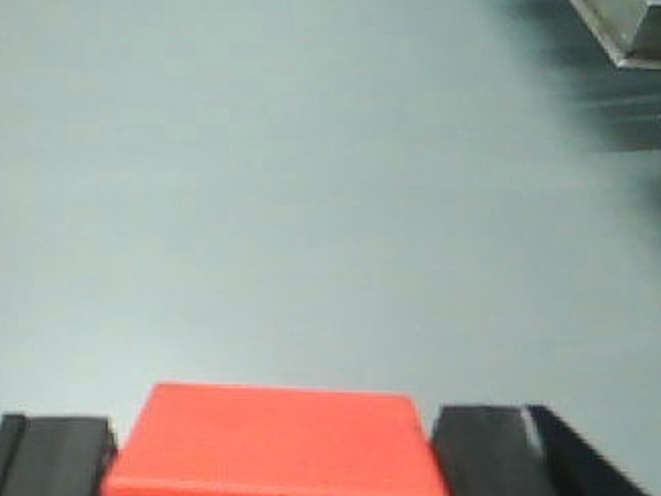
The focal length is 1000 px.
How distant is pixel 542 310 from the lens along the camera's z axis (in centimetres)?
148.3

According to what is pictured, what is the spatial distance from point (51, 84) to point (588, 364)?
1.059 m

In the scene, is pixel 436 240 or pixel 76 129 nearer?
pixel 436 240

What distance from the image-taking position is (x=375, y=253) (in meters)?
1.549

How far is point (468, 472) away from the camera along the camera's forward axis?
11.0 centimetres

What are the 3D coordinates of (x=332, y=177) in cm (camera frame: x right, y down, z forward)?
(0.3, -11.7, 167.4)

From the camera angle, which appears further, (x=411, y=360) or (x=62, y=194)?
(x=62, y=194)

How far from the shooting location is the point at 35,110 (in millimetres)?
1762

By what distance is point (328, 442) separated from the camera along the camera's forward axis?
11.5 cm

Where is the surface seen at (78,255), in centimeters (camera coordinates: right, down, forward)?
(-38.2, 1.1, 151.0)

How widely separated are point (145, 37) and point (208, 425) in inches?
75.61

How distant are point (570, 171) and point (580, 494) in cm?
166.8

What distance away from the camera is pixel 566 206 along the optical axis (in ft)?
5.429

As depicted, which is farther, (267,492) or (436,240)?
(436,240)

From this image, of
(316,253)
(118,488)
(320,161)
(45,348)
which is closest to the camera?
(118,488)

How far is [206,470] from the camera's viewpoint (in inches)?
4.13

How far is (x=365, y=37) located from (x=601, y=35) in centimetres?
59.7

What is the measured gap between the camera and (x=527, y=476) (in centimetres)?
10.9

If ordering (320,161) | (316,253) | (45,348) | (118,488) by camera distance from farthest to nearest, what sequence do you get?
(320,161)
(316,253)
(45,348)
(118,488)

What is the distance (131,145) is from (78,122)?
118 mm

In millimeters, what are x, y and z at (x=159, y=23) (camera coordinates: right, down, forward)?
(-343, -452, 1992)

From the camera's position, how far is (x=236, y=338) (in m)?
1.410

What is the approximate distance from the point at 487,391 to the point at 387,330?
163mm
